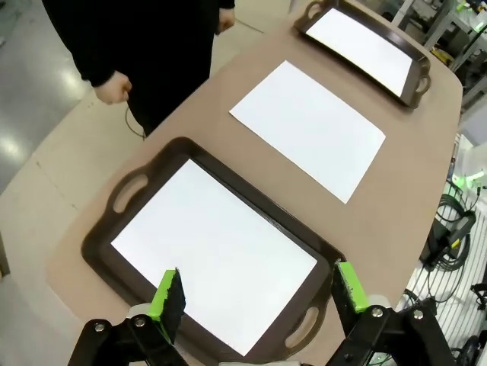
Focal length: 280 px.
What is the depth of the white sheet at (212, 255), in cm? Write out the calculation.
Actual span: about 29.9 cm
Endpoints: (146, 203), (281, 310)
Span in pixels = sqrt((281 - 146)^2 + (310 - 203)^2) = 172 px
Depth = focal length * actual span / span in pixels = 280 * 29.9 / 172 = 48.7 cm
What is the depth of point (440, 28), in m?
1.381
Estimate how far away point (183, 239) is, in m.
0.458
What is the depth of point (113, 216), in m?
0.447
